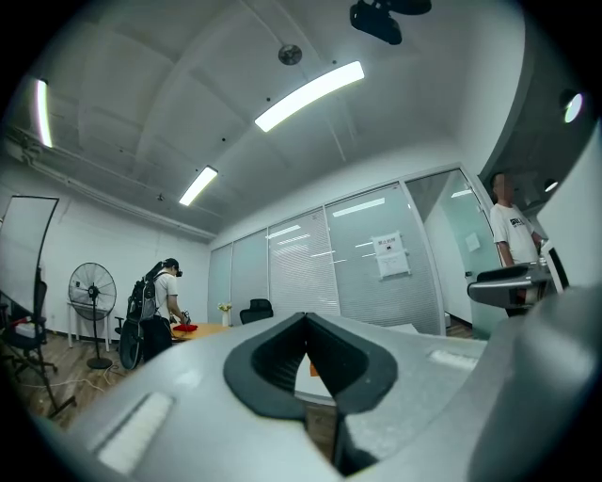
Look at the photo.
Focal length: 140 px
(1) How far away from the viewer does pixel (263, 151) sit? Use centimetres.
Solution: It's 221 cm away.
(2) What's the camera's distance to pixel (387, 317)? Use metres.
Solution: It's 1.26 m away.
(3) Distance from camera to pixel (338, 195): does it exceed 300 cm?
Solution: no
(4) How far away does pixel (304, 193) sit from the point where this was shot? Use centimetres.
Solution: It's 221 cm away.
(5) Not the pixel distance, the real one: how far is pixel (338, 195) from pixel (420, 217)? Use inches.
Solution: approx 43 in
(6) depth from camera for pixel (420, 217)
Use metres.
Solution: Its depth is about 1.32 m.
